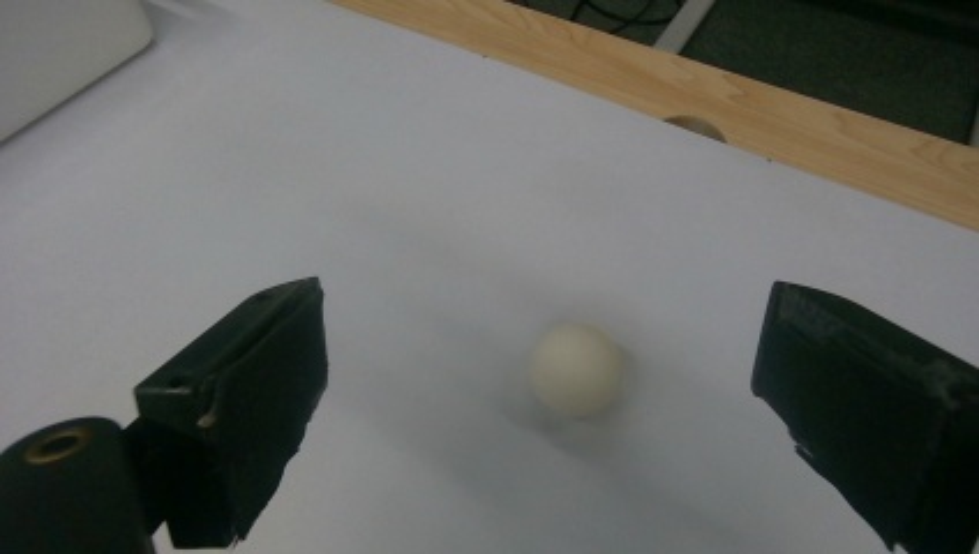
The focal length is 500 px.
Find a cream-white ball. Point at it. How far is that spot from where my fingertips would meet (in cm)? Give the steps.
Where the fingertips would meet: pixel (528, 305), depth ≈ 11.2 cm
Cream-white ball: pixel (576, 363), depth ≈ 20.1 cm
Forward = object depth - fingertip depth = 20.1 - 11.2 = 8.9 cm
Right of the fingertips ≈ 2.6 cm
Down from the fingertips ≈ 2.8 cm
Distance = √(forward² + right² + down²) = √(8.9² + 2.6² + 2.8²) = 9.7 cm
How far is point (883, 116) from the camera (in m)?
1.248
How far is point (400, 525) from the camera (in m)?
0.205
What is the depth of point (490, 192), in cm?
29.6
